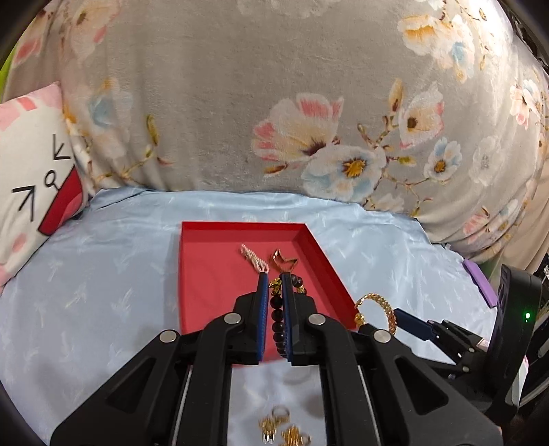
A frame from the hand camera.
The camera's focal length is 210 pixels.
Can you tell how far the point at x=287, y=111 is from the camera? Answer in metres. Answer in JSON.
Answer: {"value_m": 0.380}
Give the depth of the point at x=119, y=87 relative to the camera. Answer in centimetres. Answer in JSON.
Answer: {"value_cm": 26.7}
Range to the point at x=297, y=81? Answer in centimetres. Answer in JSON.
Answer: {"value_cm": 33.3}
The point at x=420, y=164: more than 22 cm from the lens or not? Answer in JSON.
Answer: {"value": true}
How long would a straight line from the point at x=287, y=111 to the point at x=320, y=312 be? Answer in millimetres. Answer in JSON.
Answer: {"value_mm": 376}
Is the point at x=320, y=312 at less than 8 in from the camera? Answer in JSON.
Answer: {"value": false}
